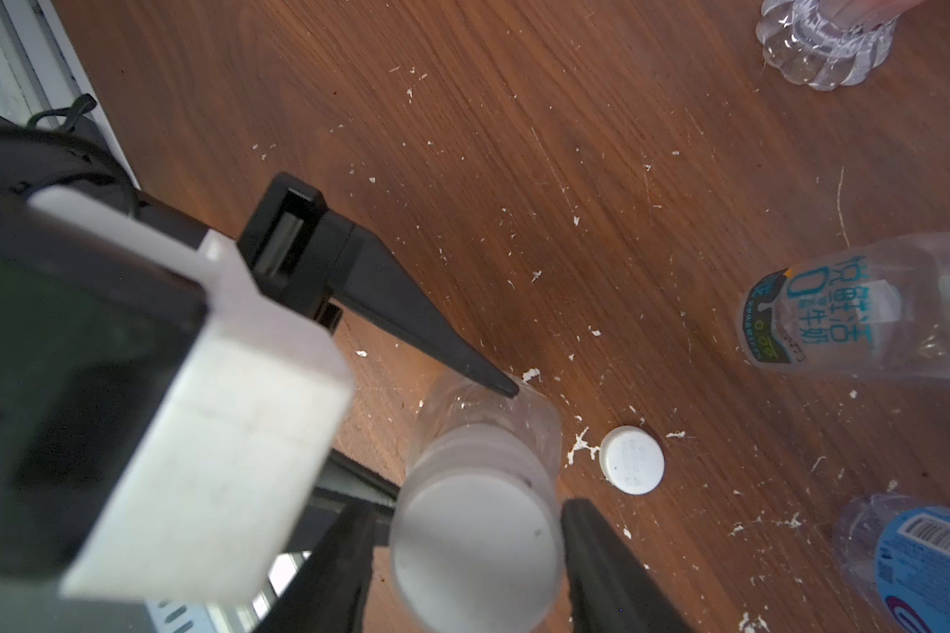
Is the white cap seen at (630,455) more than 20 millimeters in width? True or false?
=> true
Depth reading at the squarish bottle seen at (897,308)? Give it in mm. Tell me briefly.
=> Roughly 176 millimeters from the viewpoint.
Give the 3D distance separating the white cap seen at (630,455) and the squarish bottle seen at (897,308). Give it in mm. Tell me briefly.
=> 158 millimeters or so.
